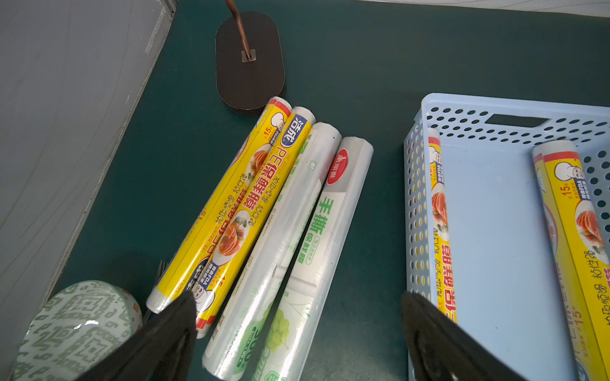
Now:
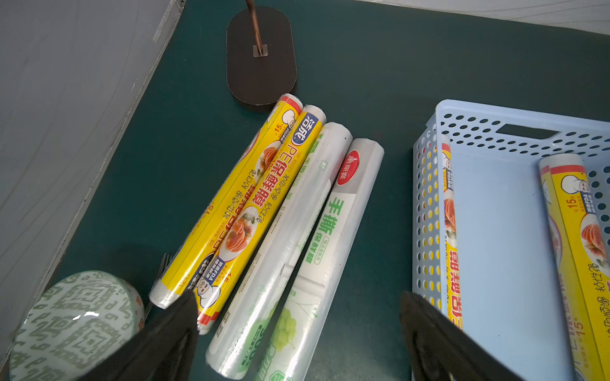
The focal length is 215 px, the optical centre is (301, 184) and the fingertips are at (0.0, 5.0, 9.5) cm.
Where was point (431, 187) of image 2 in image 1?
[420, 181]
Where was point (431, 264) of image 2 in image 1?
[422, 259]
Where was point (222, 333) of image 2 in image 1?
[217, 336]
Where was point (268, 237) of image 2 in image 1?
[260, 239]
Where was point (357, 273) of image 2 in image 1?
[351, 272]
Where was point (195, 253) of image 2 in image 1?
[190, 259]
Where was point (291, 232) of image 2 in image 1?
[282, 234]
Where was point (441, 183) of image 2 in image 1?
[429, 178]
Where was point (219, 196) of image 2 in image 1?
[211, 201]
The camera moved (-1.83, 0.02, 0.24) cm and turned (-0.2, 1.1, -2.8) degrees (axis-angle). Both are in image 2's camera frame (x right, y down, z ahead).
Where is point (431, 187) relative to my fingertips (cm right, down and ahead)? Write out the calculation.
Same point in image 1: (420, 181)
Lens distortion: small
Without the rotation = (420, 181) rotated by (0.2, -1.1, 2.8) degrees = (415, 186)
Parallax in x = 415 - 431 = -16 px
Pixels from centre = 415 - 301 = 114 px
Depth = (focal length * move right - pixels from centre * move ahead) / parallax = (215 * (-1.83) - 114 * 0.24) / (-16) = (-393.45 - 27.36) / (-16) = -420.81 / (-16) = 26.3 cm
Right of the camera: about 16.1 cm
Down from the camera: about 0.4 cm
Offset = (right, down, depth) - fingertips = (16.1, 0.4, 26.3) - (0.0, 5.0, 9.5) = (16.1, -4.6, 16.8) cm
If I closed now, would that point be between the fingertips? no
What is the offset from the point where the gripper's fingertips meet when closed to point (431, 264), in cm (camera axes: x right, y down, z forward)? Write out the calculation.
Same point in image 1: (422, 259)
Lens distortion: small
Without the rotation = (422, 259) rotated by (0.2, -1.1, 2.8) degrees = (413, 263)
Parallax in x = 413 - 431 = -18 px
Pixels from centre = 413 - 301 = 112 px
Depth = (focal length * move right - pixels from centre * move ahead) / parallax = (215 * (-1.83) - 112 * 0.24) / (-18) = (-393.45 - 26.88) / (-18) = -420.33 / (-18) = 23.4 cm
Right of the camera: about 14.2 cm
Down from the camera: about 8.3 cm
Offset = (right, down, depth) - fingertips = (14.2, 8.3, 23.4) - (0.0, 5.0, 9.5) = (14.2, 3.3, 13.9) cm
If I closed now, would that point be between the fingertips? no
